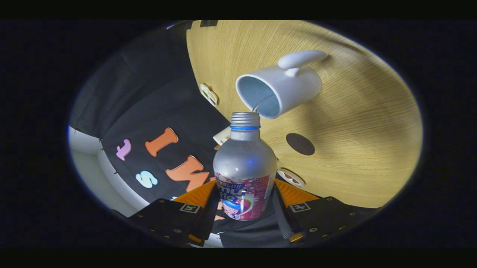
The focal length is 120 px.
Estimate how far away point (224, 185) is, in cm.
10.0
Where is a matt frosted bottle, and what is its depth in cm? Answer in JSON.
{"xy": [245, 163], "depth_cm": 9.3}
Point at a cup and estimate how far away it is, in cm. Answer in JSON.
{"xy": [286, 87], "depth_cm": 10.9}
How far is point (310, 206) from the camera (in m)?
0.06
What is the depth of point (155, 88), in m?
0.68
